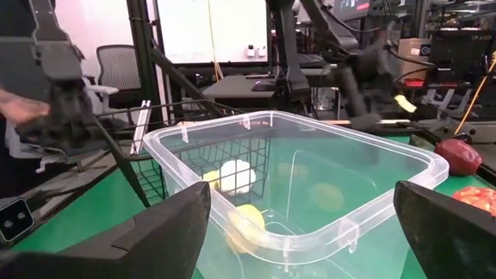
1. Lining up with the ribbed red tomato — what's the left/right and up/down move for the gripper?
245 mm right; 126 mm down
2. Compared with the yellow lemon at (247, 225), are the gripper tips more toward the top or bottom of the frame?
top
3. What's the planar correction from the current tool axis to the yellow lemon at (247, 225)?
27 mm left; 34 mm down
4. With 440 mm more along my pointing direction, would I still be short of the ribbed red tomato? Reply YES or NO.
NO
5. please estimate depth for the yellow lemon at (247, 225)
146 mm
